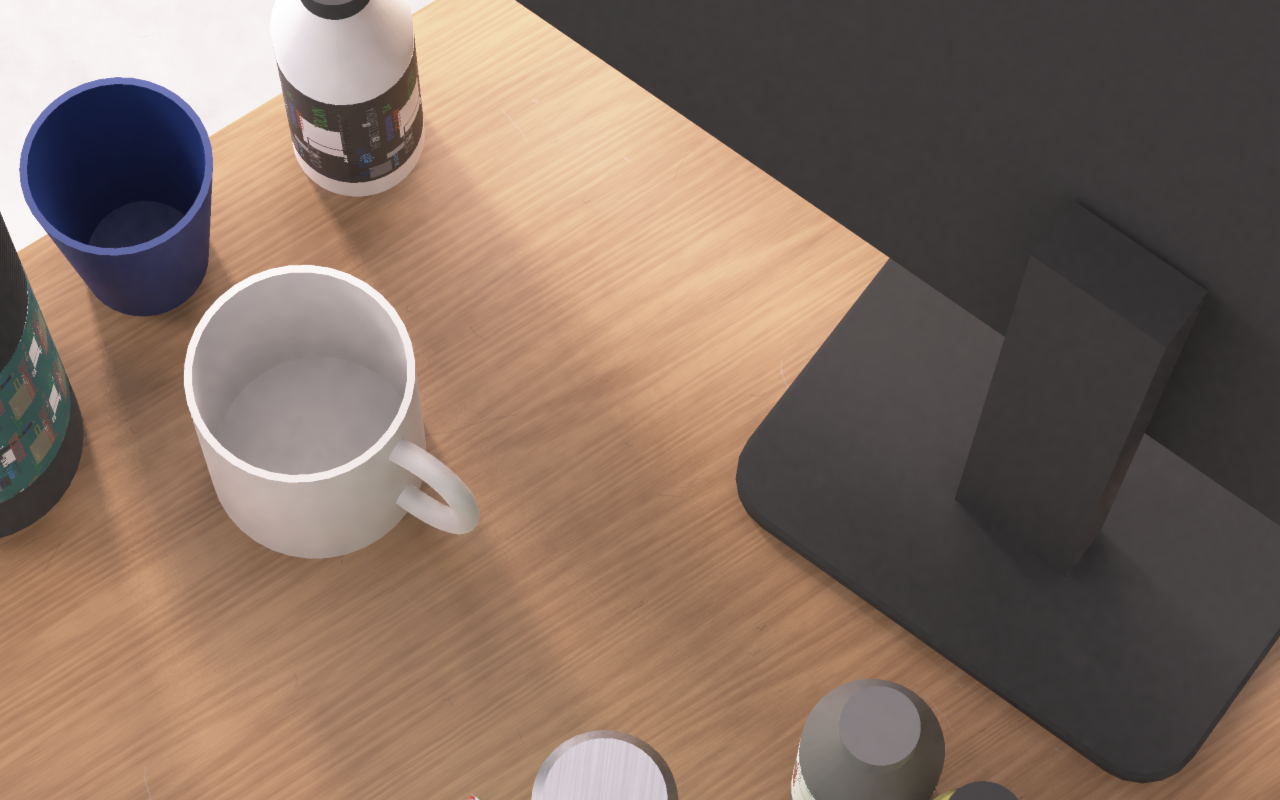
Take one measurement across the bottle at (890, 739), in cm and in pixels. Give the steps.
Real span ≈ 5.4 cm
Opposite edges: (800, 739), (943, 739)
Span in the image = 943 - 800 = 143 px
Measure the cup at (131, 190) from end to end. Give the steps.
Real span ≈ 7.4 cm
Opposite edges: (59, 247), (207, 133)
Span in the image = sqrt((207 - 59)^2 + (247 - 133)^2) = 187 px
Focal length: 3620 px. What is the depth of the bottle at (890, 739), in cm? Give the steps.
Distance = focal length * real span / span in the image = 3620 * 5.4 / 143 = 136.7 cm
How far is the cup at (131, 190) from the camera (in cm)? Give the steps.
Distance = focal length * real span / span in the image = 3620 * 7.4 / 187 = 143.3 cm
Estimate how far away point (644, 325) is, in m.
1.505
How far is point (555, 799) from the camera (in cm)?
130.2
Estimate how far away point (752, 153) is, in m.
1.382
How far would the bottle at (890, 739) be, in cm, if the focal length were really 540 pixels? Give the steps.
Distance = focal length * real span / span in the image = 540 * 5.4 / 143 = 20.4 cm
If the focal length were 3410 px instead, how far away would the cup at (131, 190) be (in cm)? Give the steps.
Distance = focal length * real span / span in the image = 3410 * 7.4 / 187 = 134.9 cm
